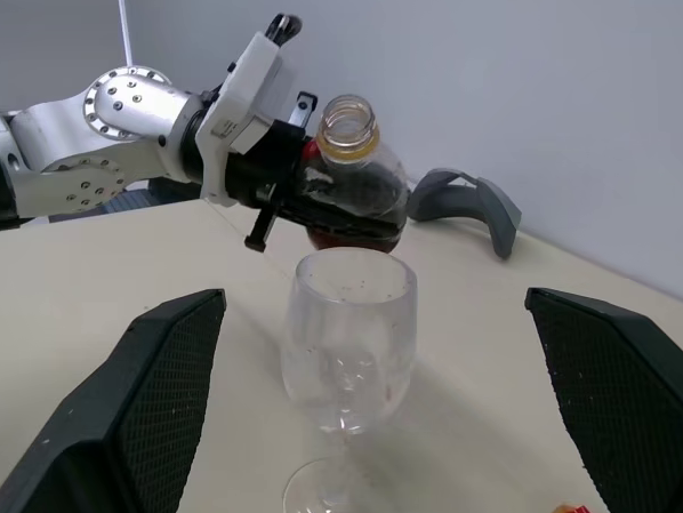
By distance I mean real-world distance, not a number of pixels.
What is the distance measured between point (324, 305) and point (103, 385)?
0.144m

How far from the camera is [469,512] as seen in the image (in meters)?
0.296

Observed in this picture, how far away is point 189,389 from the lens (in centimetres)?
7.9

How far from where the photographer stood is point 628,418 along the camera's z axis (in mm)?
71

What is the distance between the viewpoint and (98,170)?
269mm

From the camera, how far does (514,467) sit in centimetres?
33.0

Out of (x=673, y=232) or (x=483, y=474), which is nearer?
(x=483, y=474)

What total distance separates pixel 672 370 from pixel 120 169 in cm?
28.5

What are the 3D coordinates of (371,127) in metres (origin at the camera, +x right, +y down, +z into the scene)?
(0.015, -0.064, 0.230)

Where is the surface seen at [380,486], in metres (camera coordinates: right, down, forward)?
(0.026, 0.154, 0.308)

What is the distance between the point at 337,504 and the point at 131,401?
0.273 meters

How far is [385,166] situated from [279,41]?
8.7cm

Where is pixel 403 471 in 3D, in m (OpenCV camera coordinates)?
(0.043, 0.149, 0.319)

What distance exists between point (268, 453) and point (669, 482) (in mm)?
297

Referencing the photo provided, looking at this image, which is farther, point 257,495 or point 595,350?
point 257,495

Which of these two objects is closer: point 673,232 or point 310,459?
point 310,459

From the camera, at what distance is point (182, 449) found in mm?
74

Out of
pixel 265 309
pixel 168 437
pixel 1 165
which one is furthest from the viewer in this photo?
pixel 265 309

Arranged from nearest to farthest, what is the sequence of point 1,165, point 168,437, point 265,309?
point 168,437, point 1,165, point 265,309

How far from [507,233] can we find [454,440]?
0.332 m

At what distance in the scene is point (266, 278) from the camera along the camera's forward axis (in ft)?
1.730

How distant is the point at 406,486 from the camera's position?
0.310m

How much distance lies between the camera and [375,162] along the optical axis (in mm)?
246
